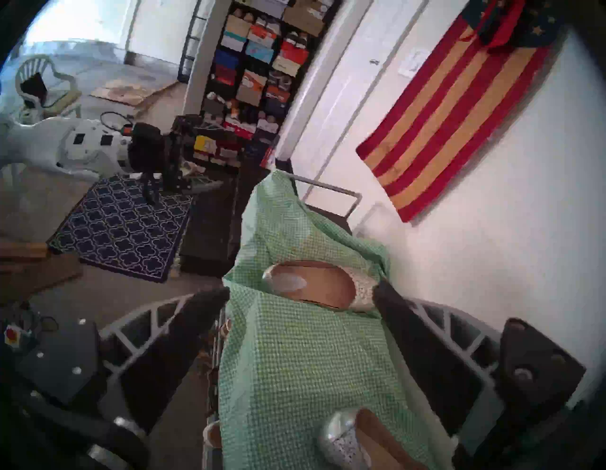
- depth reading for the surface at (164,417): 83.6 centimeters.
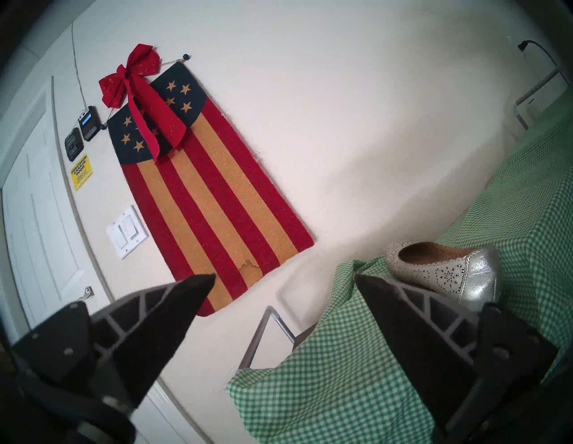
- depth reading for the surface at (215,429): 48.7 centimeters.
